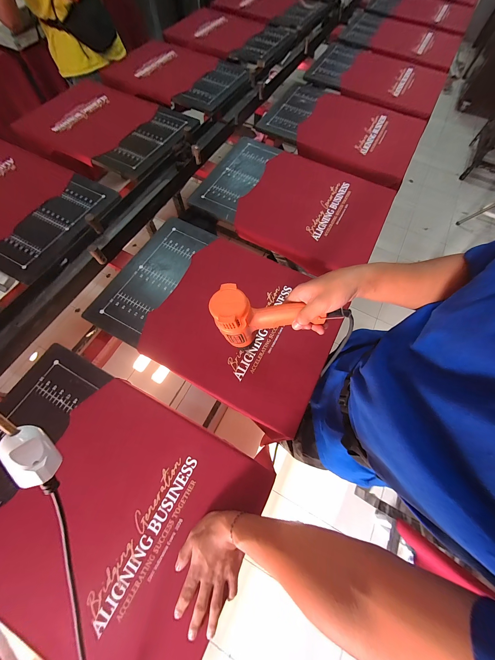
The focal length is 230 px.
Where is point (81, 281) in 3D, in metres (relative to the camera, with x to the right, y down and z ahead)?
(-0.445, -0.131, 0.602)

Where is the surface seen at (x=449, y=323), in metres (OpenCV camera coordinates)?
(0.230, -0.008, 0.256)

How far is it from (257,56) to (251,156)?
33.44 inches

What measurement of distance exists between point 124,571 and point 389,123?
5.523 ft

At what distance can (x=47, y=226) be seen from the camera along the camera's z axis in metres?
0.693

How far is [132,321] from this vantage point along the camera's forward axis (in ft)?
1.893

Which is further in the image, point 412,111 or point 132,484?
point 412,111

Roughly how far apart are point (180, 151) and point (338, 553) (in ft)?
3.516

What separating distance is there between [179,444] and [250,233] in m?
0.617

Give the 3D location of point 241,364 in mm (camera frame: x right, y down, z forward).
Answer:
(-14, 83, 543)

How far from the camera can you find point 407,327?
14.90 inches

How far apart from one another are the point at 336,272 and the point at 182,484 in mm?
487

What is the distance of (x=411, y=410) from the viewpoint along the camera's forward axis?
25.3 centimetres

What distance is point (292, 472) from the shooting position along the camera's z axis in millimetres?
1239

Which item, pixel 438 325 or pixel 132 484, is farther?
pixel 132 484

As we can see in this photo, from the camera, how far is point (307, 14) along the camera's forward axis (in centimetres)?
127.1

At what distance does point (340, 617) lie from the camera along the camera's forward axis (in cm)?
20.8

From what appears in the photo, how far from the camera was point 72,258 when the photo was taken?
629 mm

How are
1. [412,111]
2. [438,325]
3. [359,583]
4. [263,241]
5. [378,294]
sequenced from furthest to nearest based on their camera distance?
[412,111], [263,241], [378,294], [438,325], [359,583]

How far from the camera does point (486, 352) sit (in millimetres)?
203

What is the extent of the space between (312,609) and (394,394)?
244 mm

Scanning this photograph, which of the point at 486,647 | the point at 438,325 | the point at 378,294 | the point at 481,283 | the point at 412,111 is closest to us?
the point at 486,647
